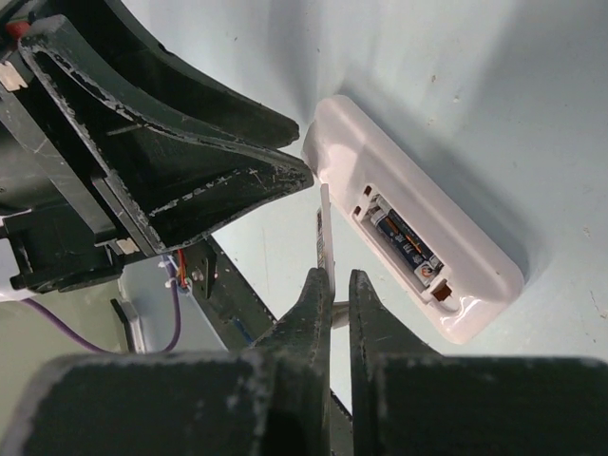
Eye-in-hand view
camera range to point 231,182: 19.9 cm
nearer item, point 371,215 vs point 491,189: point 491,189
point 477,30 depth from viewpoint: 14.6 cm
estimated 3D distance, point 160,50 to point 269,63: 7.5 cm
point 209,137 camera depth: 17.7 cm
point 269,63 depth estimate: 26.0 cm
